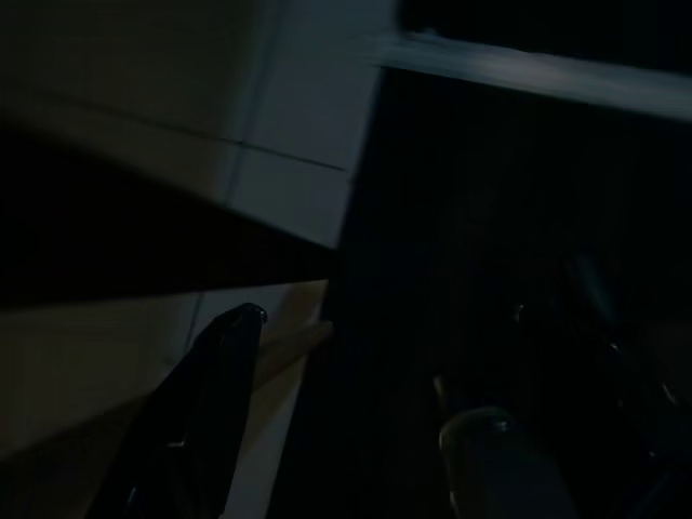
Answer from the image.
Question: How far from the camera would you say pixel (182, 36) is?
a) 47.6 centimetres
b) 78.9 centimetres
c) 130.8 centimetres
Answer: b) 78.9 centimetres

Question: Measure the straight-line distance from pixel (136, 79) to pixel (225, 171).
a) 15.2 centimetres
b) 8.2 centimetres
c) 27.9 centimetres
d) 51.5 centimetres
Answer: c) 27.9 centimetres

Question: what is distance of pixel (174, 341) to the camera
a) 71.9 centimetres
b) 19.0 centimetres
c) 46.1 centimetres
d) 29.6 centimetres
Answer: a) 71.9 centimetres

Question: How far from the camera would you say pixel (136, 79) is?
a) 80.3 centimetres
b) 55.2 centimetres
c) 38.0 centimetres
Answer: a) 80.3 centimetres

